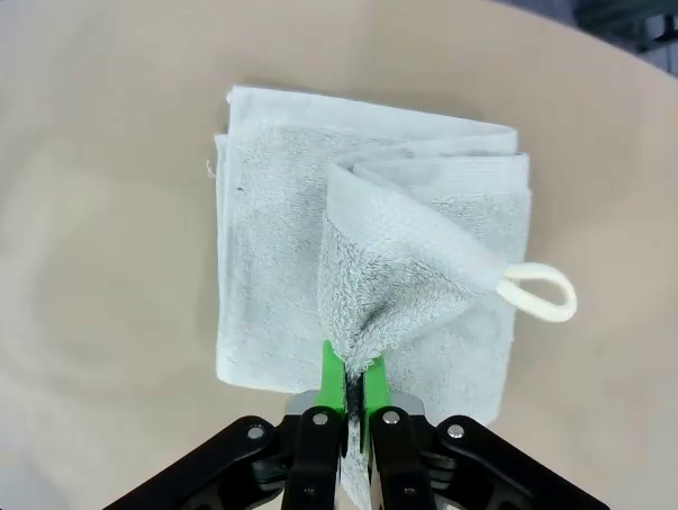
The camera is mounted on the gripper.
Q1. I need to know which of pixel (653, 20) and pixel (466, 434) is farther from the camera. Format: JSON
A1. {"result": "pixel (653, 20)"}

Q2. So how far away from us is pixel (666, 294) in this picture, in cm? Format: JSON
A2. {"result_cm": 24.2}

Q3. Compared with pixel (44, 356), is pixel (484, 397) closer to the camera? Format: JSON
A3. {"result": true}

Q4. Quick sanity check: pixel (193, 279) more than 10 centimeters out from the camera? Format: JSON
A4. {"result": true}

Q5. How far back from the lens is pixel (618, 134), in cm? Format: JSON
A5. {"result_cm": 20.9}

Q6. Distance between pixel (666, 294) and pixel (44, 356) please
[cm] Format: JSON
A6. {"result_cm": 49.2}

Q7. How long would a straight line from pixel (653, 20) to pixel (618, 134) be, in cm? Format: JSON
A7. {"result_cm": 131.4}

